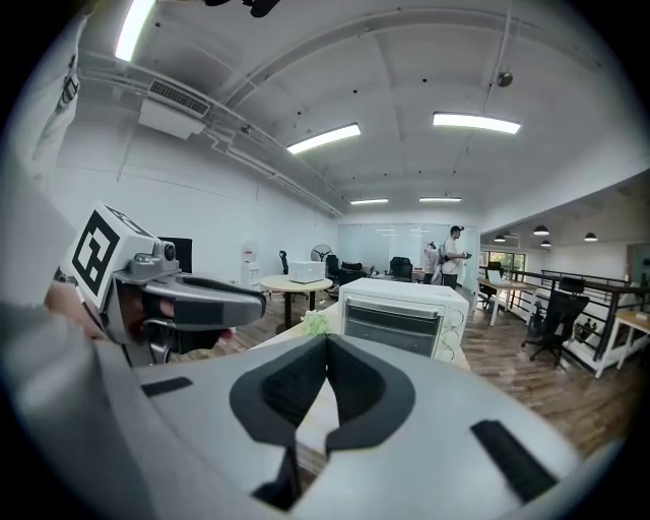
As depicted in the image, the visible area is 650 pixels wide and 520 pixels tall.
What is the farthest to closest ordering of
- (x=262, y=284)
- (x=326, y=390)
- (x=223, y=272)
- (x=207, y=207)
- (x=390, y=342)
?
(x=223, y=272)
(x=207, y=207)
(x=262, y=284)
(x=390, y=342)
(x=326, y=390)

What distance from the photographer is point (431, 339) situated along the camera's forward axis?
1.370ft

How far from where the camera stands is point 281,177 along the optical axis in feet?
10.41

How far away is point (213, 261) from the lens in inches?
96.96

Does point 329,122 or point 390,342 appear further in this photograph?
point 329,122

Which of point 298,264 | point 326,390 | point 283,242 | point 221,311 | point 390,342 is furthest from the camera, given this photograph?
point 283,242

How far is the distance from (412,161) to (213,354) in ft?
18.23

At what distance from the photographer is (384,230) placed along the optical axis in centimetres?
545.1

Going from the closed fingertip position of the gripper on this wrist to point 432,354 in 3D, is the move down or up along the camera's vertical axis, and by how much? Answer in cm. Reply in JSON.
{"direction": "down", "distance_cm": 24.6}

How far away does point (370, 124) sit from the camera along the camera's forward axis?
2.40 m

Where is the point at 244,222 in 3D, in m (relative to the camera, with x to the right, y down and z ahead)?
(-1.819, -0.847, 2.994)

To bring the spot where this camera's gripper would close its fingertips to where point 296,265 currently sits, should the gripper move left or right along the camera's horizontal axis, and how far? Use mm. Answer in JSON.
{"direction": "left", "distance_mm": 427}

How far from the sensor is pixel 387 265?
17.672ft

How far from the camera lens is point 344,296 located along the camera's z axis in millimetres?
545

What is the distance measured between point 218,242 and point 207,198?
33.27 inches

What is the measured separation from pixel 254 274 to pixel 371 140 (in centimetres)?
396.3

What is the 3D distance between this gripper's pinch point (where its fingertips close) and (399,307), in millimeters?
390

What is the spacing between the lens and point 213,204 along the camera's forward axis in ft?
7.81

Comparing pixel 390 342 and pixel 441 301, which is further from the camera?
pixel 390 342

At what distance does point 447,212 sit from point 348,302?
5897 mm

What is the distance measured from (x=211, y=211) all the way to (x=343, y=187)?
4472mm

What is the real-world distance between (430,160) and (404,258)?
271.5 centimetres

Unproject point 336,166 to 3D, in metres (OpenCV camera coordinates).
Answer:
(0.228, -2.876, 4.132)

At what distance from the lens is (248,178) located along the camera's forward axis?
2.94 m

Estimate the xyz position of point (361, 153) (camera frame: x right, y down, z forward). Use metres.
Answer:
(0.833, -2.826, 3.463)

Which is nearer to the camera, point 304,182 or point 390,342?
point 390,342

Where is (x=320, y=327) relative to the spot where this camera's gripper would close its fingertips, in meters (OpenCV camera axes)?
(-0.032, 0.241, 0.553)
